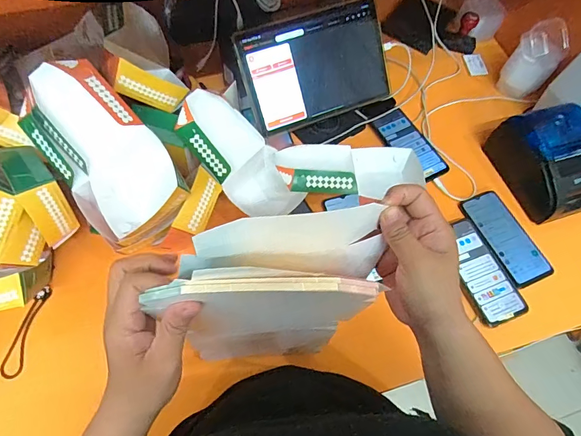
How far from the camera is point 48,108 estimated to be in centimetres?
49.1

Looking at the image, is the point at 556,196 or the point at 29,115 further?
the point at 556,196

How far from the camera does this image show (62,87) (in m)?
0.494

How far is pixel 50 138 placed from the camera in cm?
49.2

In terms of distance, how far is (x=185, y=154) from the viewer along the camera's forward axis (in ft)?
2.021

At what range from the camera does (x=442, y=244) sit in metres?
0.317

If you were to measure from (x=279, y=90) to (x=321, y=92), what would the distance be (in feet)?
0.253

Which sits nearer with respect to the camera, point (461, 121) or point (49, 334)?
point (49, 334)

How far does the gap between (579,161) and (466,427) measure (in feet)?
1.823

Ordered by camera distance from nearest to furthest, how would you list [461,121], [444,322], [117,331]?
1. [117,331]
2. [444,322]
3. [461,121]

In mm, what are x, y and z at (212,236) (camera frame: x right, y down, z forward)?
(-55, 13, 269)

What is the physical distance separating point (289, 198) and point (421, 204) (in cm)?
35.4

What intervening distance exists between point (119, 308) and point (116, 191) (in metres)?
0.299

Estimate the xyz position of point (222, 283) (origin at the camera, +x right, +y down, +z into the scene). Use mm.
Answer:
(-47, 46, 265)

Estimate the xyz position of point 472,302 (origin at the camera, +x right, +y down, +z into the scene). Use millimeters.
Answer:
(280, 130, 600)

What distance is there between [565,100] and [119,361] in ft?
2.662

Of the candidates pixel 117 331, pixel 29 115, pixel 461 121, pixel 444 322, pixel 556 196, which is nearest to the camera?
pixel 117 331

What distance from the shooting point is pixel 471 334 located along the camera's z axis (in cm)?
31.7

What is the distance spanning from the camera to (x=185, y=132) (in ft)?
1.870

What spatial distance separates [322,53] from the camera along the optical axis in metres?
0.652

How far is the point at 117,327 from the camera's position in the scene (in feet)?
0.919

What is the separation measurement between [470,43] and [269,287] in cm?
83.8
